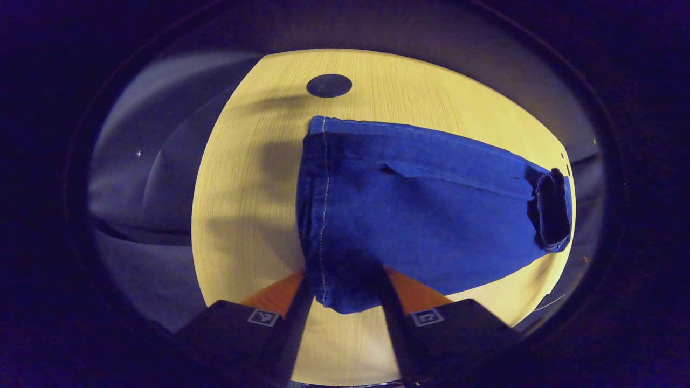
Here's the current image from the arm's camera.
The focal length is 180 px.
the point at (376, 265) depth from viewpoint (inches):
5.1
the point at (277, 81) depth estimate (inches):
7.1
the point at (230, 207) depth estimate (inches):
6.1
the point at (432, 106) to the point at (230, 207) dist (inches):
11.0
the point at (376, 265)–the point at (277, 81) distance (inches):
11.2
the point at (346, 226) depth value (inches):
5.3
